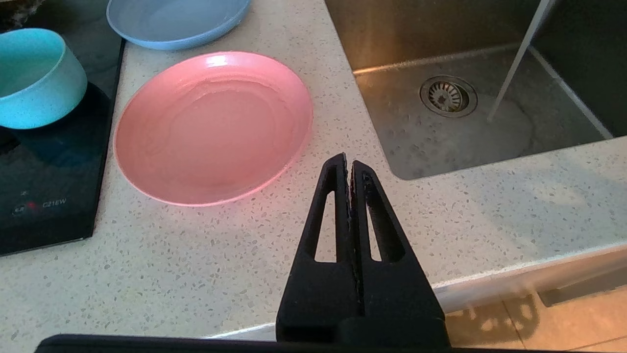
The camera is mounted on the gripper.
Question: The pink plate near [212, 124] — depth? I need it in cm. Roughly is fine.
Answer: about 35 centimetres

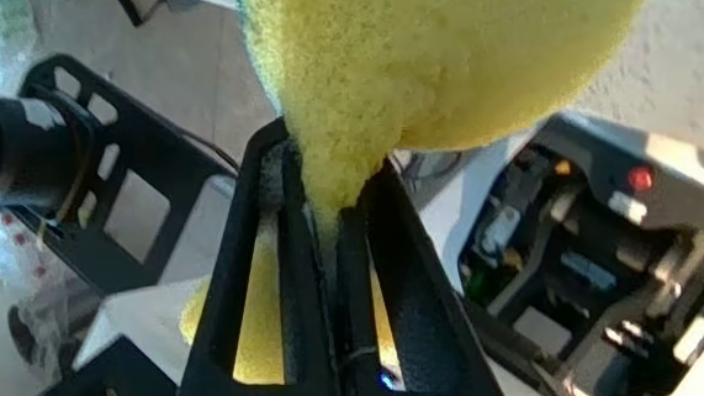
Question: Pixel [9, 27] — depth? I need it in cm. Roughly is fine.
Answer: about 197 centimetres

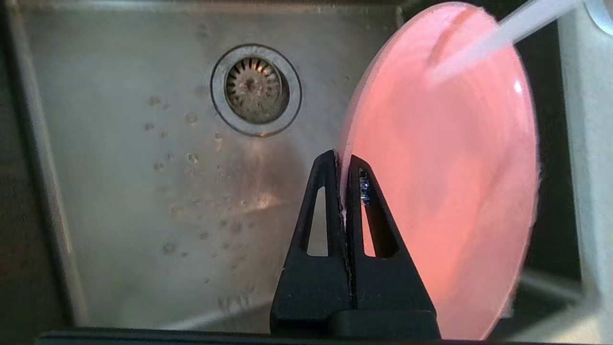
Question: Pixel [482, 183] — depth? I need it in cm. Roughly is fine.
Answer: about 21 centimetres

